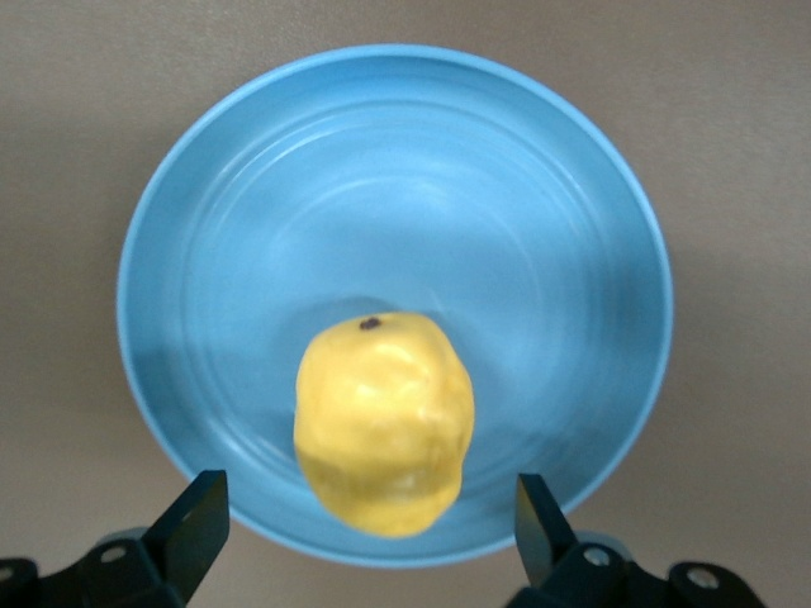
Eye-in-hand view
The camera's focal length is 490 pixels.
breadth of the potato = 6.2 centimetres
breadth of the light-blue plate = 19.5 centimetres
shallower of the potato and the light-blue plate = the potato
